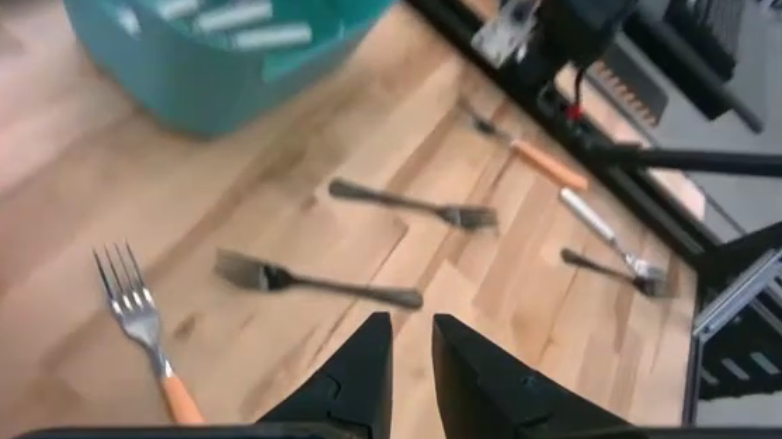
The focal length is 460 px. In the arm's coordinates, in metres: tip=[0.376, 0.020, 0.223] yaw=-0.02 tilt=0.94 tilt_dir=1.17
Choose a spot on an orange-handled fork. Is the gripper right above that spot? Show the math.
Orange-handled fork: at (132, 305)
Where the gripper would land: (226, 433)
Error right in the picture: about -0.072 m
Error up in the picture: about 0.075 m
Picture right, in the arm's axes = (cos(yaw), sin(yaw)) = (cos(-0.02), sin(-0.02)) = (1.000, -0.020)
Picture up, in the arm's axes = (-sin(yaw), cos(yaw)) = (0.020, 1.000)
Move = error right * picture right + error up * picture up = -0.072 * (1.000, -0.020) + 0.075 * (0.020, 1.000) = (-0.070, 0.076) m
Target = tip + move = (0.376, 0.020) + (-0.070, 0.076) = (0.306, 0.096) m
Length of the move = sqrt((-0.070)^2 + 0.076^2) = 0.103 m
Lined up (within 0.02 m)? 0.103 >= 0.02, so no
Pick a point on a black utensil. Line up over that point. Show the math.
Black utensil: at (253, 274)
Where the gripper would land: (226, 433)
Error right in the picture: about 0.003 m
Error up in the picture: about 0.112 m
Picture right, in the arm's axes = (cos(yaw), sin(yaw)) = (cos(-0.02), sin(-0.02)) = (1.000, -0.020)
Picture up, in the arm's axes = (-sin(yaw), cos(yaw)) = (0.020, 1.000)
Move = error right * picture right + error up * picture up = 0.003 * (1.000, -0.020) + 0.112 * (0.020, 1.000) = (0.005, 0.112) m
Target = tip + move = (0.376, 0.020) + (0.005, 0.112) = (0.381, 0.132) m
Length of the move = sqrt(0.005^2 + 0.112^2) = 0.112 m
Lined up before the move (within 0.02 m)? 0.112 >= 0.02, so no
